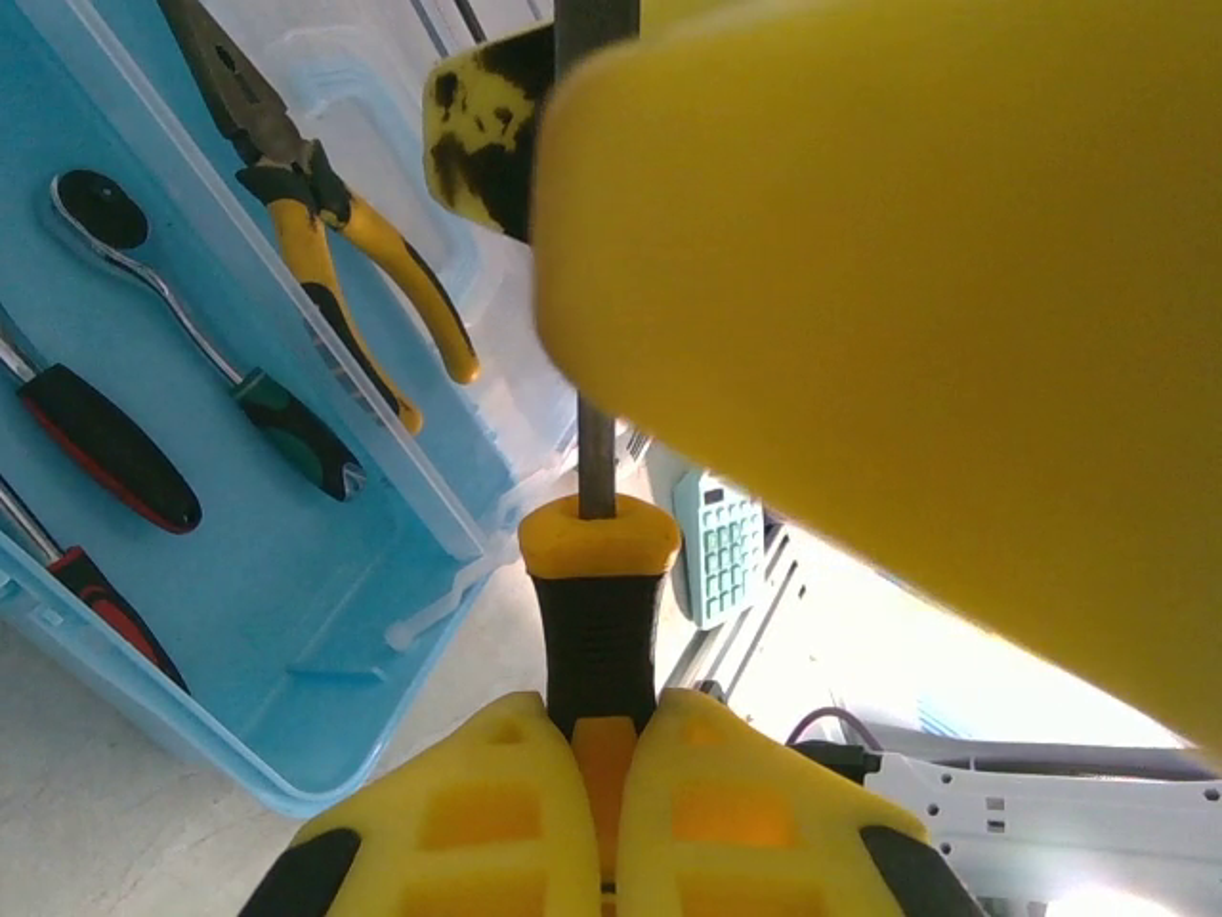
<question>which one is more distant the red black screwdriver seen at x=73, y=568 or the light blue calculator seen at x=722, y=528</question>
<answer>the light blue calculator</answer>
